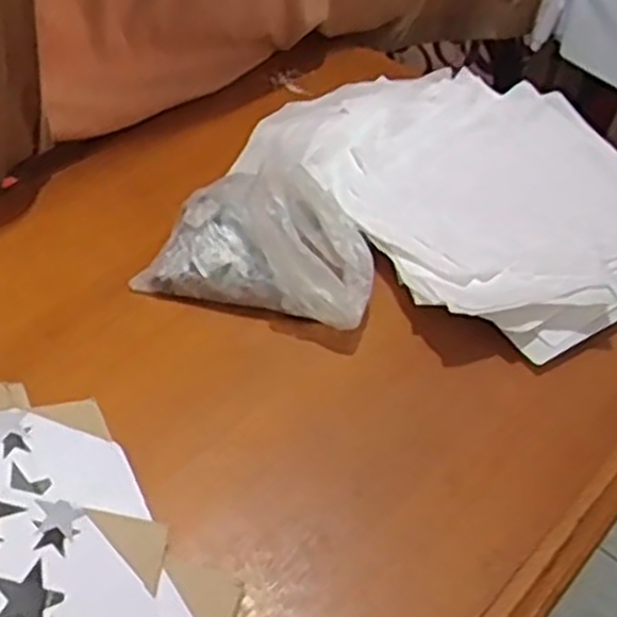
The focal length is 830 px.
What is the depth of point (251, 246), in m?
0.866
